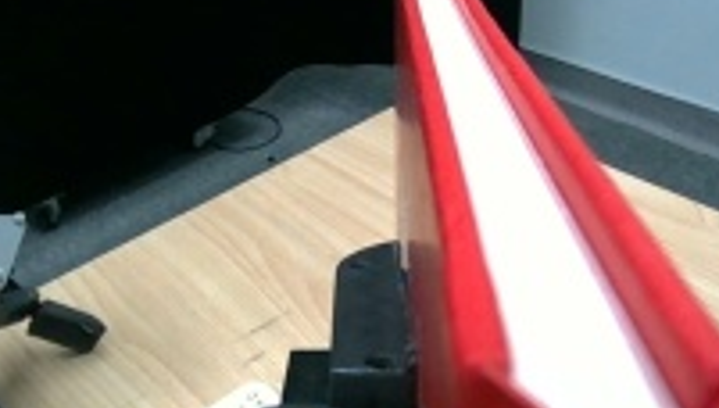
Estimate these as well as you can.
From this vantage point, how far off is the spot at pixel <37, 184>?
About 1.57 m from the camera.
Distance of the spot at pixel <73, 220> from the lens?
The camera is 1.69 m from the spot at pixel <73, 220>.
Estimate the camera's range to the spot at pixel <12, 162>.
It's roughly 1.51 m from the lens.
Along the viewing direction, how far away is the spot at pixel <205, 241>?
Depth: 0.56 m.
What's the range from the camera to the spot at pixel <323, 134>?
1.89 m from the camera.
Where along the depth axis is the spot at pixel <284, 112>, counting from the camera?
Depth: 2.00 m.
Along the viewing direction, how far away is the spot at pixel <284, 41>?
Around 1.85 m.
